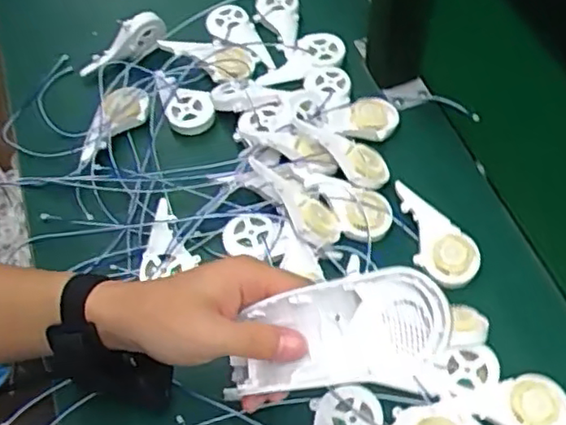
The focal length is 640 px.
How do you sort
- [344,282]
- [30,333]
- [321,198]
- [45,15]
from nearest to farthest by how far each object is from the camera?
1. [344,282]
2. [30,333]
3. [321,198]
4. [45,15]

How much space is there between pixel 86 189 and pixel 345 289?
30.4 centimetres

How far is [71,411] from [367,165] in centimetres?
30.3

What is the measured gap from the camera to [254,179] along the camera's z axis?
540 mm

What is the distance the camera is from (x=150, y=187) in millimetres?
552

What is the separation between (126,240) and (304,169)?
6.31 inches

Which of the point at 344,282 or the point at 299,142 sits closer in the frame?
the point at 344,282

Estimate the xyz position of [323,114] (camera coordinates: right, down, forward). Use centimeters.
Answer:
(3.7, -8.9, 58.6)

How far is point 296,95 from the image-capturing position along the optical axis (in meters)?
0.584

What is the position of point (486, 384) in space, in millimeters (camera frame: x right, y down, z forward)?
(142, 120, 452)

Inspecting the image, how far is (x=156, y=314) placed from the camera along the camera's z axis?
0.366 metres

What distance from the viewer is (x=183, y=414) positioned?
18.01 inches

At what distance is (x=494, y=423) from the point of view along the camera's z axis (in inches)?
17.28

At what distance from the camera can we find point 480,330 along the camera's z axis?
1.530 feet

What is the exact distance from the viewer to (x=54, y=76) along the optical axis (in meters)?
0.644

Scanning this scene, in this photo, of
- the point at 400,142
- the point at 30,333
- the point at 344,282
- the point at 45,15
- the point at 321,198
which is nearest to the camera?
the point at 344,282

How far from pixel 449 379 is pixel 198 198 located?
24.9 centimetres

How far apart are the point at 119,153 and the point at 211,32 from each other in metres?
0.165

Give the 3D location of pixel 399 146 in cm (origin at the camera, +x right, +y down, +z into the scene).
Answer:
(10.7, -6.1, 59.2)

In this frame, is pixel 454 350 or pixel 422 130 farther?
pixel 422 130

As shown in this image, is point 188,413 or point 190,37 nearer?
point 188,413

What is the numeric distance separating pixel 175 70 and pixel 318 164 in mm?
178

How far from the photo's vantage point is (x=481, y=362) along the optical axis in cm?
46.1
